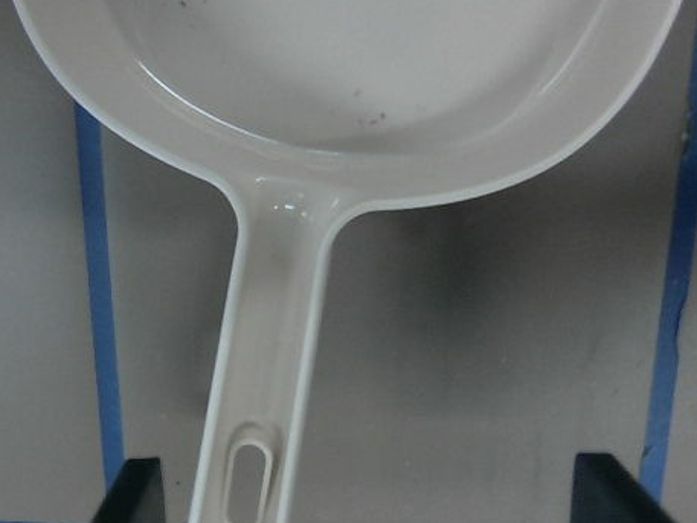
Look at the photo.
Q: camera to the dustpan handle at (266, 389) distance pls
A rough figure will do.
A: It's about 23 centimeters away.
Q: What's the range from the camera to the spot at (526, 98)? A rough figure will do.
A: Estimated at 28 centimeters.
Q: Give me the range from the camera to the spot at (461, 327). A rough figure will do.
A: I'd say 30 centimeters.
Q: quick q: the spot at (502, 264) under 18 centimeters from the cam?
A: No
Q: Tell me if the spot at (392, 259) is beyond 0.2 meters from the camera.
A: Yes
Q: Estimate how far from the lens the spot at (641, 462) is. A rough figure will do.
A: Close to 31 centimeters.
